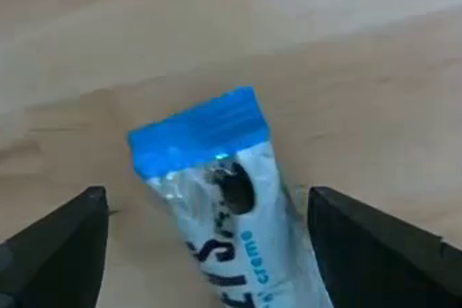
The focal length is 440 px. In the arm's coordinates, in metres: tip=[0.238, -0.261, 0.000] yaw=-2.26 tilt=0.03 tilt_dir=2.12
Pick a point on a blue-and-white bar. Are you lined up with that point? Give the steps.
Blue-and-white bar: at (234, 234)
Going straight down, the gripper lands at: (210, 204)
Gap right in the image ~ 0.005 m
Gap up in the image ~ 0.000 m
Image right, in the arm's axes = (cos(yaw), sin(yaw)) = (cos(-2.26), sin(-2.26)) = (-0.636, -0.772)
Image up, in the arm's axes = (-sin(yaw), cos(yaw)) = (0.772, -0.636)
Move = gap right * image right + gap up * image up = 0.005 * (-0.636, -0.772) + 0.000 * (0.772, -0.636) = (-0.003, -0.004) m
New position = tip + move = (0.238, -0.261) + (-0.003, -0.004) = (0.235, -0.265) m
Length of the move = sqrt((-0.003)**2 + (-0.004)**2) = 0.005 m
Lined up (within 0.02 m)? 0.005 < 0.02, so yes
